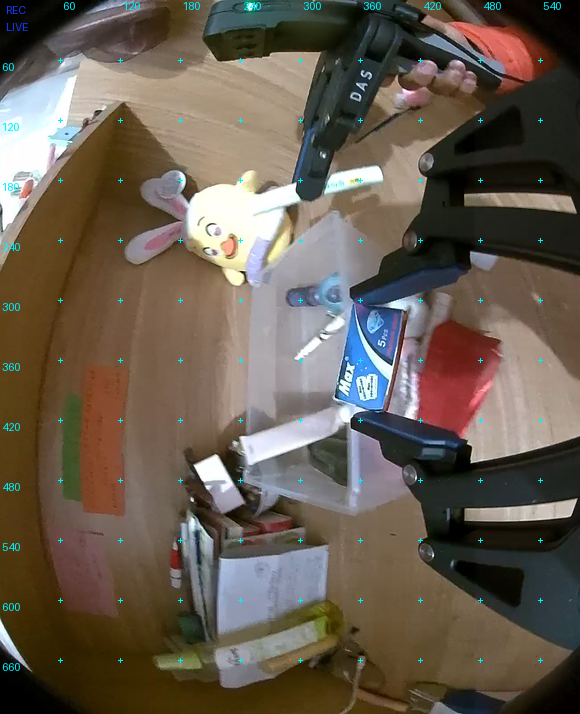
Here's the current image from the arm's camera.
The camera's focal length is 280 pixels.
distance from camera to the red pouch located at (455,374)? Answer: about 172 millimeters
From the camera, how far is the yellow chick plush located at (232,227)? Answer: about 368 millimeters
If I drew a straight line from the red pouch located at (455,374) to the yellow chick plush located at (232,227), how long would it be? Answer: about 350 millimeters
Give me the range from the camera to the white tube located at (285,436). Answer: about 275 millimeters
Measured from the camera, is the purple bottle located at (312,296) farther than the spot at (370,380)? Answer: yes
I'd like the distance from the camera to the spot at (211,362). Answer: about 432 millimeters
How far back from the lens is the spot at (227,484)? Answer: about 308 millimeters
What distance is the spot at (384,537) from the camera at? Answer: about 210 millimeters
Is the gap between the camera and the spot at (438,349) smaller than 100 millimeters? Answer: no
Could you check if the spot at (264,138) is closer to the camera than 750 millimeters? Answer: yes
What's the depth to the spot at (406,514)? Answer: about 200 millimeters
